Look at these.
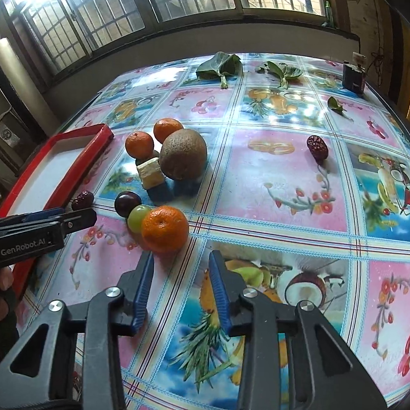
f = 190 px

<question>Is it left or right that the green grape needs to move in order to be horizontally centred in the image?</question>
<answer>Right</answer>
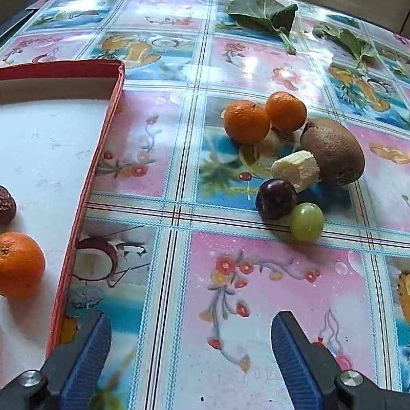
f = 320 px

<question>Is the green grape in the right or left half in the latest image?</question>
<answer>Right</answer>
